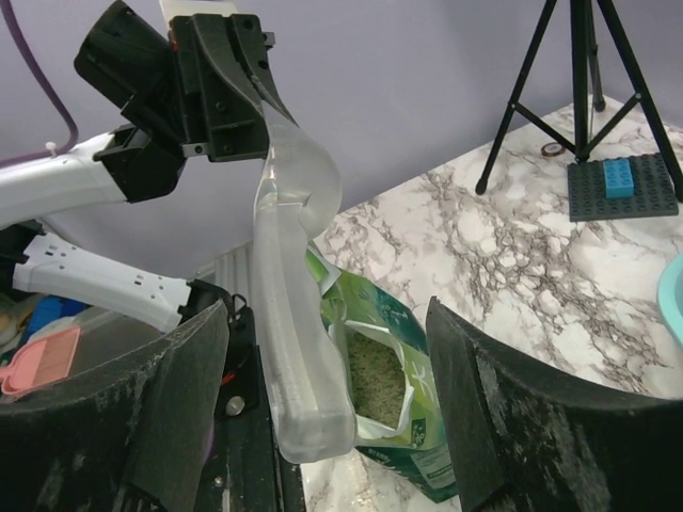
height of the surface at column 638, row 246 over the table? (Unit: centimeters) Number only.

0.0

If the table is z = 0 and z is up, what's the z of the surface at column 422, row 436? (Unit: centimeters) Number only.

16.3

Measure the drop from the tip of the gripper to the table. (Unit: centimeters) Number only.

37.1

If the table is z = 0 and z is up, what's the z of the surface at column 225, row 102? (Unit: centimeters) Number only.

39.3

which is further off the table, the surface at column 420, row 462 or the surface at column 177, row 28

surface at column 177, row 28

